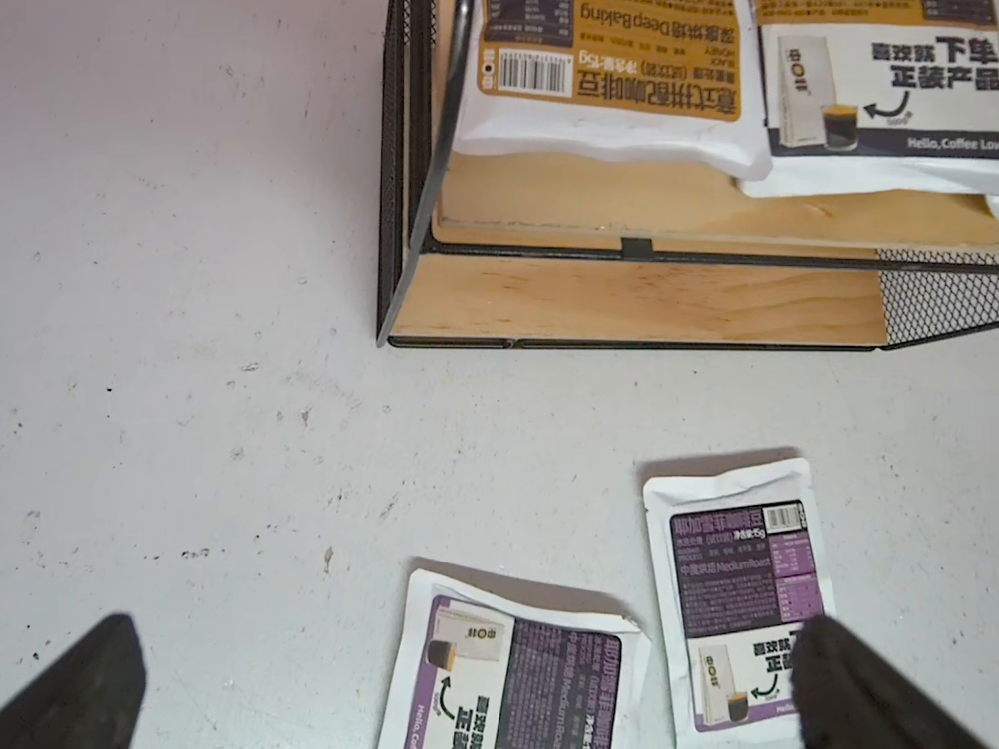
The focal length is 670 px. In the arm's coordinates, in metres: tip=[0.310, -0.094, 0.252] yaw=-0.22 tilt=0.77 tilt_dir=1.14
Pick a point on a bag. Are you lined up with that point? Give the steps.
Bag: pixel (608, 64)
Spot straight below the gripper: (365, 535)
Error right in the image ~ 0.055 m
Error up in the image ~ 0.131 m
Image right, in the arm's axes = (cos(yaw), sin(yaw)) = (cos(-0.22), sin(-0.22)) = (0.976, -0.218)
Image up, in the arm's axes = (-sin(yaw), cos(yaw)) = (0.218, 0.976)
Move = error right * image right + error up * image up = 0.055 * (0.976, -0.218) + 0.131 * (0.218, 0.976) = (0.082, 0.116) m
Target = tip + move = (0.310, -0.094) + (0.082, 0.116) = (0.392, 0.022) m
Length of the move = sqrt(0.082**2 + 0.116**2) = 0.142 m
Lined up (within 0.02 m)? 0.142 >= 0.02, so no
